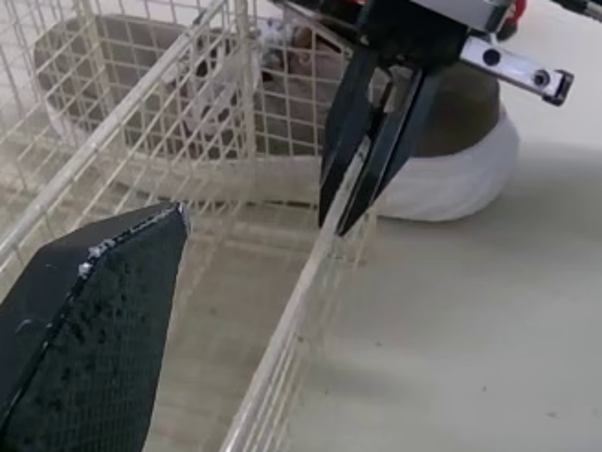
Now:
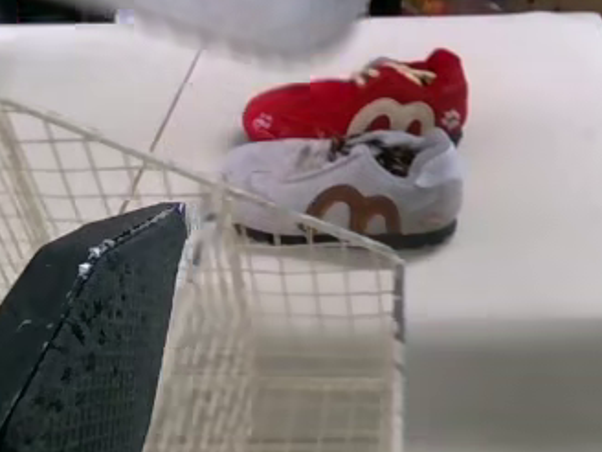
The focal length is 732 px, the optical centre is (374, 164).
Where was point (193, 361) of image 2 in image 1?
[205, 150]
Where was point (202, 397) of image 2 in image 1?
[209, 185]
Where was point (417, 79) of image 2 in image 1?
out of view
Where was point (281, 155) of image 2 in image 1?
hidden
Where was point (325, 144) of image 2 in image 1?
hidden
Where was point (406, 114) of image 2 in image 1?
out of view
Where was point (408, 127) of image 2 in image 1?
hidden
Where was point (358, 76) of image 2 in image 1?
out of view
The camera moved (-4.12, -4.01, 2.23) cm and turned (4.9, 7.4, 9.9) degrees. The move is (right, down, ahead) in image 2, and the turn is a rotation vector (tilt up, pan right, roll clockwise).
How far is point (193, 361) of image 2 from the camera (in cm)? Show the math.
In image 1: (205, 150)
Lens distortion: small
With the camera's turn undone = (205, 150) rotated by (-4.9, -7.4, -9.9) degrees = (107, 252)
Shift in y = 252 - 361 = -109 px
Pixels from centre = 252 - 164 = 88 px
Depth = (focal length * move down - pixels from centre * move ahead) / shift = (732 * (-4.01) - 88 * 2.23) / (-109) = (-2935.32 - 196.24) / (-109) = -3131.56 / (-109) = 28.7 cm
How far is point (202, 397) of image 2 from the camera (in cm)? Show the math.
In image 1: (209, 185)
Lens distortion: small
With the camera's turn undone = (209, 185) rotated by (-4.9, -7.4, -9.9) degrees = (117, 288)
Shift in y = 288 - 397 = -109 px
Pixels from centre = 288 - 164 = 124 px
Depth = (focal length * move down - pixels from centre * move ahead) / shift = (732 * (-4.01) - 124 * 2.23) / (-109) = (-2935.32 - 276.52) / (-109) = -3211.84 / (-109) = 29.5 cm
